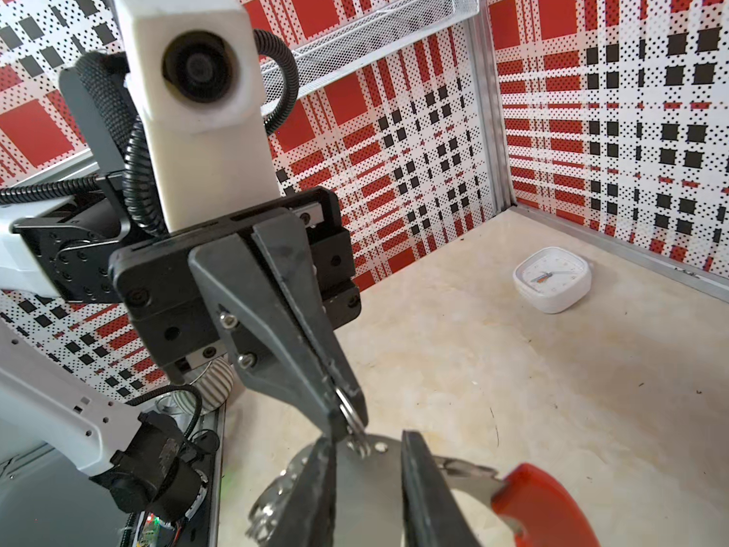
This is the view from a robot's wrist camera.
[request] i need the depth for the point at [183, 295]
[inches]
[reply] 5.1 inches
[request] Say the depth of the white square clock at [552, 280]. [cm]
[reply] 49.4 centimeters
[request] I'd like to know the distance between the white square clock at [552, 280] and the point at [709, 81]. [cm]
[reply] 27.7 centimeters
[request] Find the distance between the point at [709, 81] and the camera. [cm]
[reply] 38.2 centimeters
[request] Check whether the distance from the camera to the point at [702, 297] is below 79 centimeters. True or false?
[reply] True
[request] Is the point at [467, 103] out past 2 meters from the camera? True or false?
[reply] False
